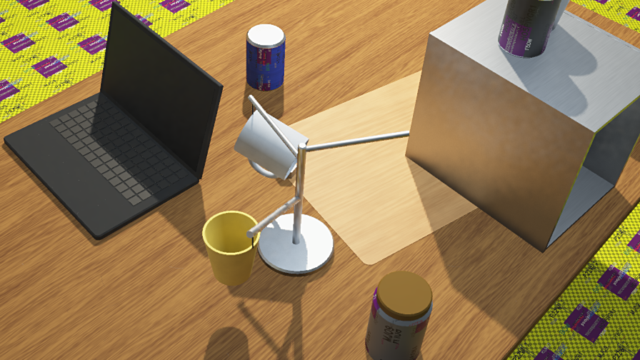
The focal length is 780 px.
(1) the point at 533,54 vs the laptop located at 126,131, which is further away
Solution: The laptop located at 126,131, by depth.
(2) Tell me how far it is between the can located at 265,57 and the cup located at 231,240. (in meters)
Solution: My estimate is 0.46 meters.
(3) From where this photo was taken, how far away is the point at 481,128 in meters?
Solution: Estimated at 1.24 meters.
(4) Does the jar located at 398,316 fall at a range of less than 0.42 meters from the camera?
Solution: no
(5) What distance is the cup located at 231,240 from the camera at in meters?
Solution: That's 1.12 meters.
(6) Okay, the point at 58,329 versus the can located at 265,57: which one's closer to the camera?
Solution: The point at 58,329, I think.
